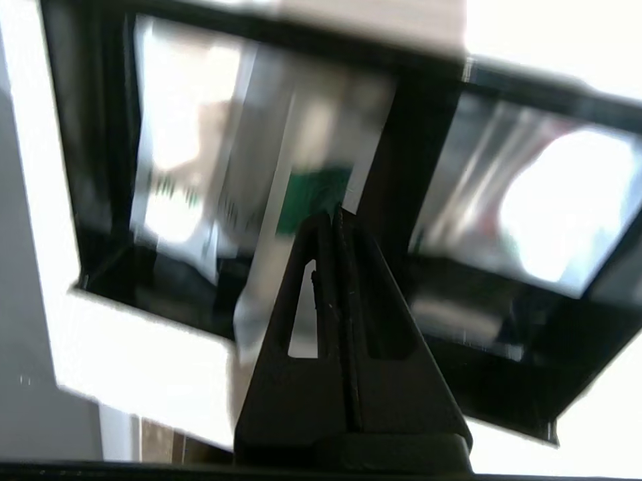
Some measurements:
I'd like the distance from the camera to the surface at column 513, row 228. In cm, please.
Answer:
Around 16.3cm
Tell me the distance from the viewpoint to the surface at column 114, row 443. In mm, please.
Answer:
Around 738mm
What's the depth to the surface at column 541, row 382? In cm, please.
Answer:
Around 18.7cm
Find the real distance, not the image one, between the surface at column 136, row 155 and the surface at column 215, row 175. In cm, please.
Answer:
Around 3.9cm
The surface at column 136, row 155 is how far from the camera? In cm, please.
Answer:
Around 17.7cm
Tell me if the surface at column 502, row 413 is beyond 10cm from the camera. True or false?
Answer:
True
